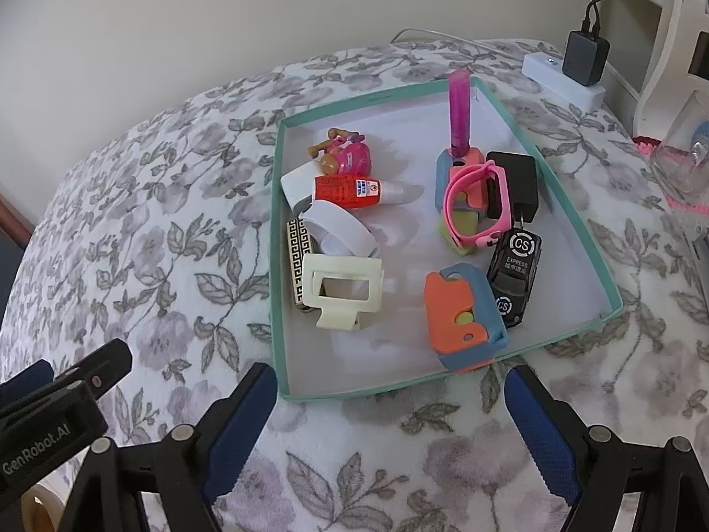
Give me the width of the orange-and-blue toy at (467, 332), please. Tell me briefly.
Something like 1.6 inches.
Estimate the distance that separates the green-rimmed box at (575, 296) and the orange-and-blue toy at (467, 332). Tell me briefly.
That's roughly 4.4 inches.
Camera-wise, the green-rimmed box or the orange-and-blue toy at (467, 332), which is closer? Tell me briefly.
The orange-and-blue toy is closer to the camera.
